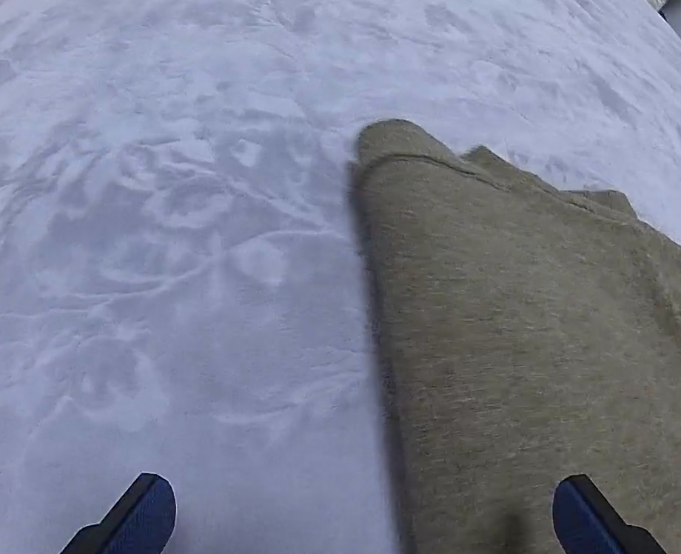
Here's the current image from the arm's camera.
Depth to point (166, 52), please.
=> 23.8 cm
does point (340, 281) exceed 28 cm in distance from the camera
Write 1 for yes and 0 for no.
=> 0
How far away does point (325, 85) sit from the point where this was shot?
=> 25.3 cm
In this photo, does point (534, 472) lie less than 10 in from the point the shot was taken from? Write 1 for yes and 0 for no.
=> 1
